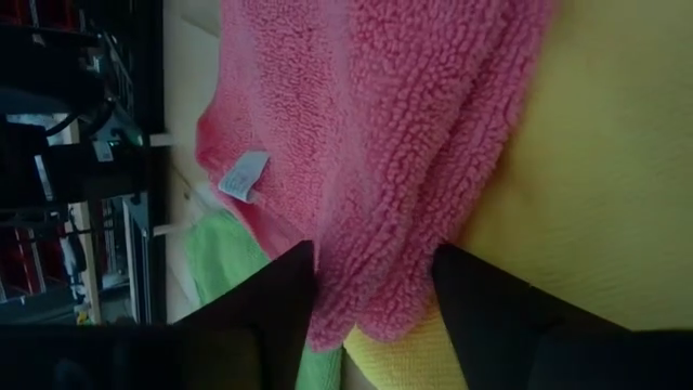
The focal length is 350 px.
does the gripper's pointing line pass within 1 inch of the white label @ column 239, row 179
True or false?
false

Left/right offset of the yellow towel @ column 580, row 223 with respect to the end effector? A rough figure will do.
5 centimeters to the right

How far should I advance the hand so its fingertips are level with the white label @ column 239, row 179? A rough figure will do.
6 centimeters

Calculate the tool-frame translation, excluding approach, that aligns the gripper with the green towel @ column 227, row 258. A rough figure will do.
11 centimeters to the left, 8 centimeters down

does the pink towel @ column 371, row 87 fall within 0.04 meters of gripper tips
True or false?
false

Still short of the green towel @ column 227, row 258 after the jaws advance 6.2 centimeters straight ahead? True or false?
true

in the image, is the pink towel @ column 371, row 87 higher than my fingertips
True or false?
true

